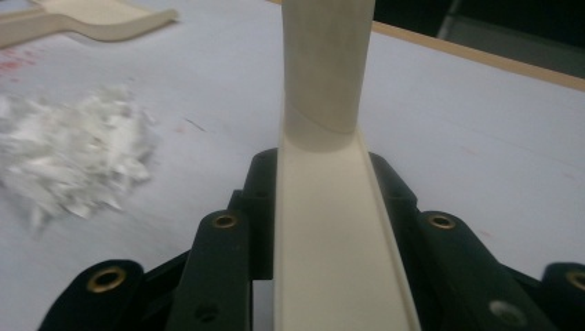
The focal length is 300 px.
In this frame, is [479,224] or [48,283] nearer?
[48,283]

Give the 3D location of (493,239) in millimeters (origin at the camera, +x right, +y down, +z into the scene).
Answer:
(123, 45, 182)

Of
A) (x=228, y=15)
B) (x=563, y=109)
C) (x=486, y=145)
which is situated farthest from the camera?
(x=228, y=15)

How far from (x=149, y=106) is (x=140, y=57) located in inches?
3.68

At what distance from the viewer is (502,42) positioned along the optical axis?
1.343m

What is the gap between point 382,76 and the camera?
0.317 metres

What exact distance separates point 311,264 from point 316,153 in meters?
0.037

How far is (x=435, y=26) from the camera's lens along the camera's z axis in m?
1.469

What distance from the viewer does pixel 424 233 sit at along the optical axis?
6.8cm

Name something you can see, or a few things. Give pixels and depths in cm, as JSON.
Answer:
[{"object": "brush", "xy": [331, 207], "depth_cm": 7.9}, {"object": "shreds", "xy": [69, 152], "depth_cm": 17.3}]

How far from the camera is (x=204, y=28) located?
1.217ft

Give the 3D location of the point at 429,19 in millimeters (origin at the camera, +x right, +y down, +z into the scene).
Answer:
(681, -719, 1472)

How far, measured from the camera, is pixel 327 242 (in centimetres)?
7.1

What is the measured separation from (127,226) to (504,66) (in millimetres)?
426

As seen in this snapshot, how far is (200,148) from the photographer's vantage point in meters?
0.220

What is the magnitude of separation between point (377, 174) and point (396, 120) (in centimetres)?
18.8

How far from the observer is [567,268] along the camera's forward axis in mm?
61

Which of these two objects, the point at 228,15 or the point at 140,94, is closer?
the point at 140,94
